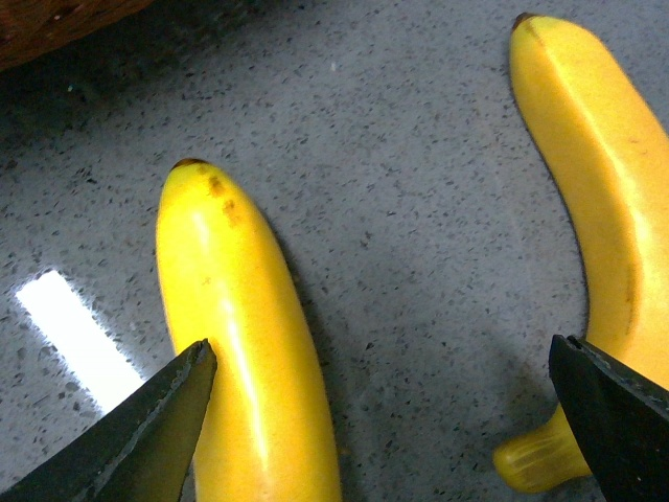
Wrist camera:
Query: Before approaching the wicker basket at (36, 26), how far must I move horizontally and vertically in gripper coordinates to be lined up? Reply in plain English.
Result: You'd move 0.093 metres left and 0.067 metres up.
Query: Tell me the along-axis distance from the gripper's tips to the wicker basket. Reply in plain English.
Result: Roughly 0.058 metres.
